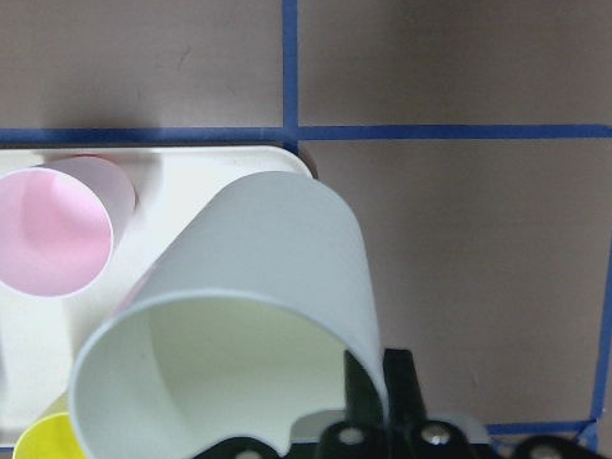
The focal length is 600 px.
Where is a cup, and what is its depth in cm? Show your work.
Location: (49, 223)
Opposite edges: (39, 165), (73, 292)
Apparent span = √((73 − 39)² + (292 − 165)²) = 131 px
True span ≈ 8.1 cm
Distance from the camera = focal length × true span ÷ apparent span = 600 × 8.1 ÷ 131 = 37.1 cm
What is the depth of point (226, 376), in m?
0.193
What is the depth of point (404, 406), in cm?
12.6
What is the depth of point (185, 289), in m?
0.131
